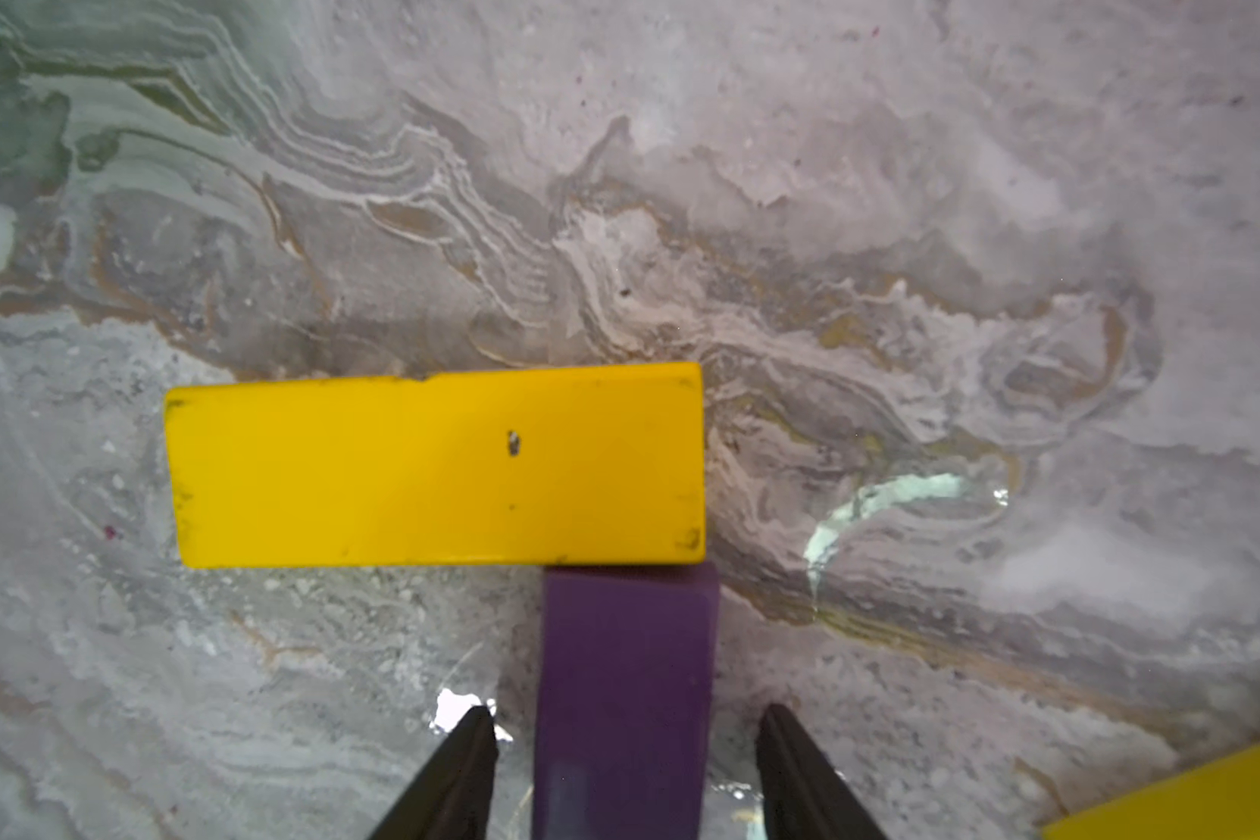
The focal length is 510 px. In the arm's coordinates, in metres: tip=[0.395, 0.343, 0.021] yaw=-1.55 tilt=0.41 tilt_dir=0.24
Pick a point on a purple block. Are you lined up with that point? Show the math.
Purple block: pixel (628, 619)
Where the gripper would land: (624, 737)
Error right in the picture: about 0.003 m
Error up in the picture: about 0.025 m
Picture right, in the arm's axes = (cos(yaw), sin(yaw)) = (cos(-1.55), sin(-1.55)) = (0.021, -1.000)
Picture up, in the arm's axes = (-sin(yaw), cos(yaw)) = (1.000, 0.021)
Move = error right * picture right + error up * picture up = 0.003 * (0.021, -1.000) + 0.025 * (1.000, 0.021) = (0.025, -0.002) m
New position = tip + move = (0.395, 0.343) + (0.025, -0.002) = (0.420, 0.341) m
Length of the move = sqrt(0.025^2 + (-0.002)^2) = 0.025 m
Lined up (within 0.02 m)? 0.025 >= 0.02, so no
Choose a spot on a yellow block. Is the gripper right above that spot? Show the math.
Yellow block: pixel (526, 465)
Where the gripper would land: (624, 737)
Error right in the picture: about -0.014 m
Error up in the picture: about 0.048 m
Picture right, in the arm's axes = (cos(yaw), sin(yaw)) = (cos(-1.55), sin(-1.55)) = (0.021, -1.000)
Picture up, in the arm's axes = (-sin(yaw), cos(yaw)) = (1.000, 0.021)
Move = error right * picture right + error up * picture up = -0.014 * (0.021, -1.000) + 0.048 * (1.000, 0.021) = (0.048, 0.015) m
New position = tip + move = (0.395, 0.343) + (0.048, 0.015) = (0.443, 0.358) m
Length of the move = sqrt(0.048^2 + 0.015^2) = 0.050 m
Lined up (within 0.02 m)? 0.050 >= 0.02, so no
